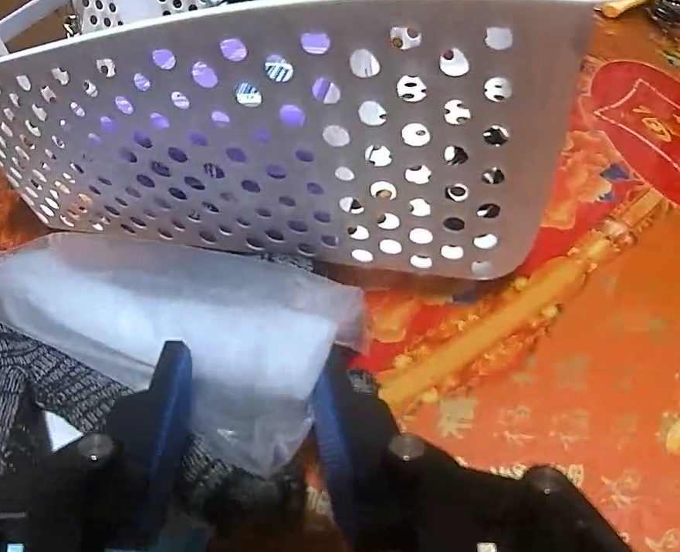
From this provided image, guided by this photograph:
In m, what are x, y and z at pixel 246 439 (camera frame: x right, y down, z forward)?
(-0.020, 0.038, 0.103)

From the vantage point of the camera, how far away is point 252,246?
19.3 centimetres

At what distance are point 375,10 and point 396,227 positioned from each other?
0.080 metres

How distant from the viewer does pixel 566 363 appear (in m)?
0.162

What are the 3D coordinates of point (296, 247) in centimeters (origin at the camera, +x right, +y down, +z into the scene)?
(-1.7, -1.1, 18.7)

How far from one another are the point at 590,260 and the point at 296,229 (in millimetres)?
130

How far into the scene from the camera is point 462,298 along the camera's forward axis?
0.188 metres

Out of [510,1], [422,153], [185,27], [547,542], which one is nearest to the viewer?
[547,542]

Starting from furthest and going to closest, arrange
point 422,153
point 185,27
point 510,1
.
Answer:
1. point 422,153
2. point 185,27
3. point 510,1

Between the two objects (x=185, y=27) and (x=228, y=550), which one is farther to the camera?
(x=228, y=550)

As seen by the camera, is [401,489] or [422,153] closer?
[401,489]

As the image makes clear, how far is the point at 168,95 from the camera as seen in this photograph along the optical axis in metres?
0.128

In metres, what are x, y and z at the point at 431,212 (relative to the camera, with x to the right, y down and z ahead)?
(0.030, -0.020, 0.152)

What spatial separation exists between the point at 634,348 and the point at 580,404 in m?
0.035

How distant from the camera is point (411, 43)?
102 millimetres

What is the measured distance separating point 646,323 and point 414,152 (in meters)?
0.125

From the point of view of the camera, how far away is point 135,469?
0.243ft

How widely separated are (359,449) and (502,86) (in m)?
0.090

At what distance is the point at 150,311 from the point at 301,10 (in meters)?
0.098

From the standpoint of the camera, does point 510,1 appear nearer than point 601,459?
Yes

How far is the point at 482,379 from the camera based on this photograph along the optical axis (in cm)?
16.5

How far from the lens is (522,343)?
0.561 feet

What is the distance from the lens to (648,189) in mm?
210
